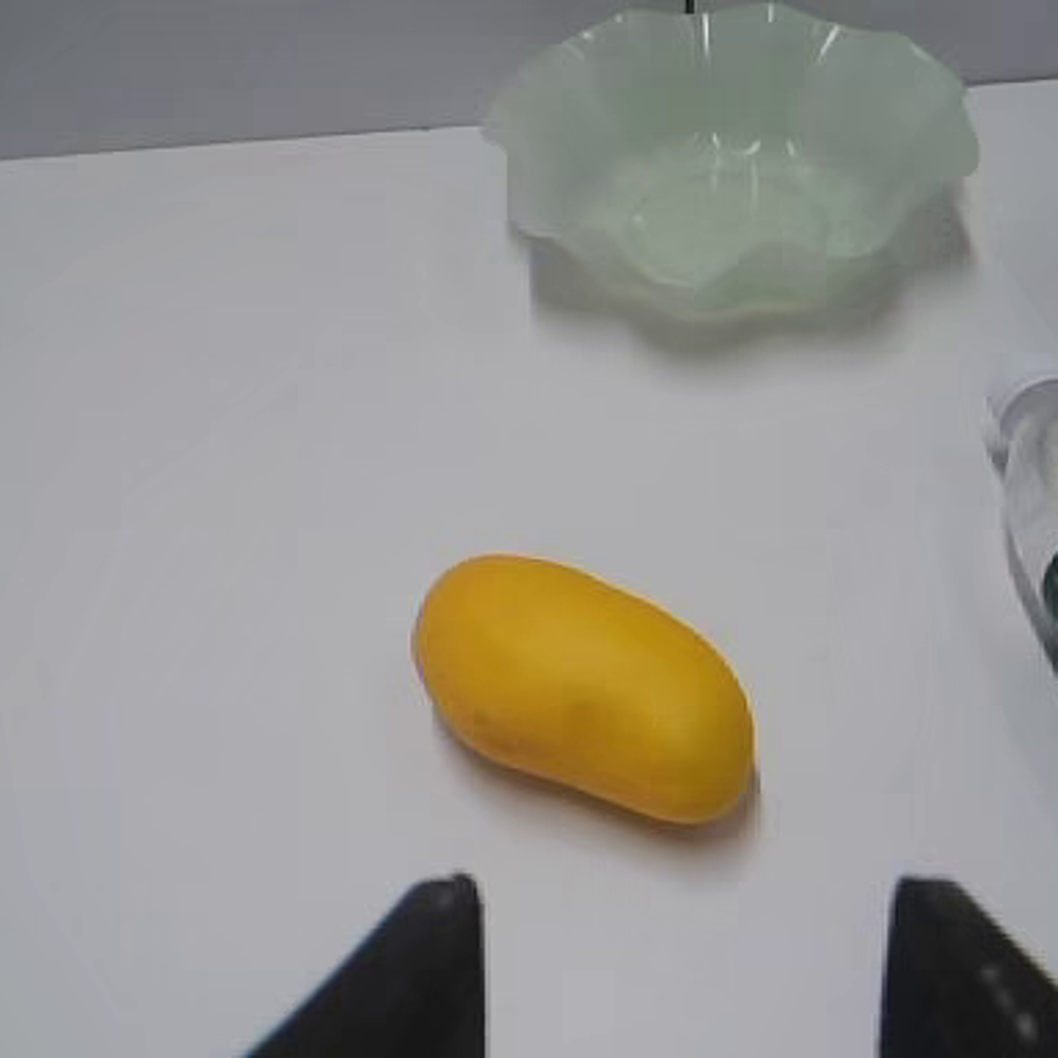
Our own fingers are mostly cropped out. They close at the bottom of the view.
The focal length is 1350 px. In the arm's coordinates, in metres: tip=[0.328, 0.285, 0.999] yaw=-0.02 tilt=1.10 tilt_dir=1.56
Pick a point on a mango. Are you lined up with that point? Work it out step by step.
Mango: pixel (585, 684)
Where the gripper would land if lowered vertically: below the picture
Error right in the picture: about -0.025 m
Error up in the picture: about 0.192 m
Picture right, in the arm's axes = (cos(yaw), sin(yaw)) = (cos(-0.02), sin(-0.02)) = (1.000, -0.020)
Picture up, in the arm's axes = (-sin(yaw), cos(yaw)) = (0.020, 1.000)
Move = error right * picture right + error up * picture up = -0.025 * (1.000, -0.020) + 0.192 * (0.020, 1.000) = (-0.021, 0.193) m
Target = tip + move = (0.328, 0.285) + (-0.021, 0.193) = (0.307, 0.478) m
Length of the move = sqrt((-0.021)^2 + 0.193^2) = 0.194 m
Lined up (within 0.02 m)? 0.194 >= 0.02, so no
